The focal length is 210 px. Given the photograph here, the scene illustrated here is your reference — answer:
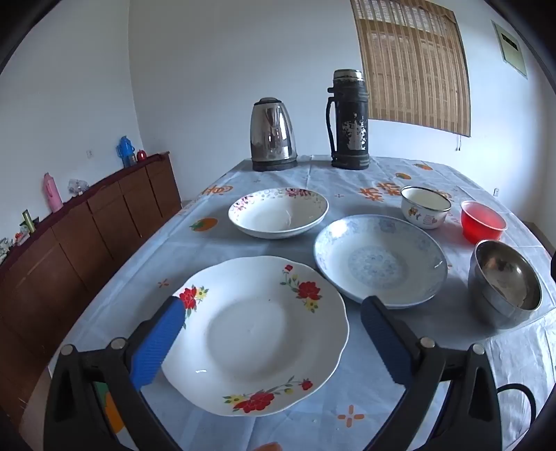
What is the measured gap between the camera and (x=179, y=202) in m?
2.51

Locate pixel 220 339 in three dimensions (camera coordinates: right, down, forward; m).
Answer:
(-0.051, 0.101, 0.190)

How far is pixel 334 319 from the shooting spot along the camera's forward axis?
17.5cm

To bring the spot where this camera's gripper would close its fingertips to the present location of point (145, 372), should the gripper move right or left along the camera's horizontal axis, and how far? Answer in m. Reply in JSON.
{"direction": "left", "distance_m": 0.049}

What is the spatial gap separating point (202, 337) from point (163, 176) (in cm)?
244.5

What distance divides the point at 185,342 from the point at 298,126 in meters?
1.95

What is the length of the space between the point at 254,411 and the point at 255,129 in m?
0.70

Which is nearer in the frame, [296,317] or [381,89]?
[296,317]

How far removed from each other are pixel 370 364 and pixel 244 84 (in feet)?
7.05

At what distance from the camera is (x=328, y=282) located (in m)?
0.21

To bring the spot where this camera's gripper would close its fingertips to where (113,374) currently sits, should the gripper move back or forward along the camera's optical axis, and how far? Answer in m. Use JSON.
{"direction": "back", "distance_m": 0.086}

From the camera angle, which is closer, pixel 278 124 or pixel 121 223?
pixel 278 124

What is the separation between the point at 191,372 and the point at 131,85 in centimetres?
311.3

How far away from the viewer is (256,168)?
2.282 feet

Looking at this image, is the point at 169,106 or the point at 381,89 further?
the point at 169,106

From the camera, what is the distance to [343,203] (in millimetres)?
420

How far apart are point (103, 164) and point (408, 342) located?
266.5 cm

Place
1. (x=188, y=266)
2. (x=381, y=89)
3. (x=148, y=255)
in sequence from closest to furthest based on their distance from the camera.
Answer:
(x=188, y=266) → (x=148, y=255) → (x=381, y=89)

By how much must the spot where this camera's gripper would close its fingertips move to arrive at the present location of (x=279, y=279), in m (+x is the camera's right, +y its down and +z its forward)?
(0.009, 0.012, 0.105)

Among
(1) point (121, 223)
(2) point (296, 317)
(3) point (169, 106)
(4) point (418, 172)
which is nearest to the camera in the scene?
(2) point (296, 317)

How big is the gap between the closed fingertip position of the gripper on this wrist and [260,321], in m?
0.09

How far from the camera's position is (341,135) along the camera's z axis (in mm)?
585

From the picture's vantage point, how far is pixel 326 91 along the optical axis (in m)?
1.49

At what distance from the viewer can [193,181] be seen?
234.1cm

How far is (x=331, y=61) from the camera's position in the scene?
1.31 metres

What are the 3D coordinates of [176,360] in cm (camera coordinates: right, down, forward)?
(-8.4, 11.0, 15.2)

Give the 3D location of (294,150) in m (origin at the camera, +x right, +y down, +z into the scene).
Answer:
(0.079, -0.303, 0.690)
